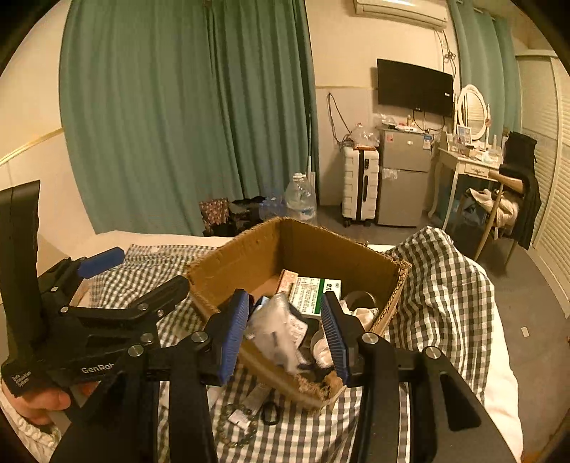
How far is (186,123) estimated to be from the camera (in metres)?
1.444

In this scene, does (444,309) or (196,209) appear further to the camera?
(196,209)

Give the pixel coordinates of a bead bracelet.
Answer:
(235, 424)

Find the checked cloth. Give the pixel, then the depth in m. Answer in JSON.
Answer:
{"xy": [445, 285], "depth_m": 0.294}

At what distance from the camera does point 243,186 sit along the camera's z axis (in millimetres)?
2285

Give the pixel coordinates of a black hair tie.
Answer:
(270,413)

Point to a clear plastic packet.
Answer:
(278, 329)

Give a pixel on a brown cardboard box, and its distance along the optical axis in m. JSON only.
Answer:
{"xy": [231, 260], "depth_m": 0.391}

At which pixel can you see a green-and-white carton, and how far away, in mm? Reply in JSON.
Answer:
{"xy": [313, 290], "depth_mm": 343}

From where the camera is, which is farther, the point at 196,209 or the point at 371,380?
the point at 196,209

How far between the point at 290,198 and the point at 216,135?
1009 mm

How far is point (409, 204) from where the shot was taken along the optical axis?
5.170 ft

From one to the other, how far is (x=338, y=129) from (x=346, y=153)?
447 mm

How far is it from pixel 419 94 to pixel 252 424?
2221mm

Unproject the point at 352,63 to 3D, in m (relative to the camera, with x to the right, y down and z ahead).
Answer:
(0.589, -1.524, 1.387)

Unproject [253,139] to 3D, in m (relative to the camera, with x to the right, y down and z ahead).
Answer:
(-0.305, -0.996, 2.021)

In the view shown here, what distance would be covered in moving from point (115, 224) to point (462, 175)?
243.2 centimetres

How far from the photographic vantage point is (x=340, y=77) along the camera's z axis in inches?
58.82

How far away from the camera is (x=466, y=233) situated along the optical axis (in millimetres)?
1254

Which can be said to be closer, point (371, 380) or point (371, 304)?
point (371, 380)

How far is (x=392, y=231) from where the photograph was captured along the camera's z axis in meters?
1.672

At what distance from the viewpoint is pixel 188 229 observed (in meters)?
1.620

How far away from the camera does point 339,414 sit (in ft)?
0.824
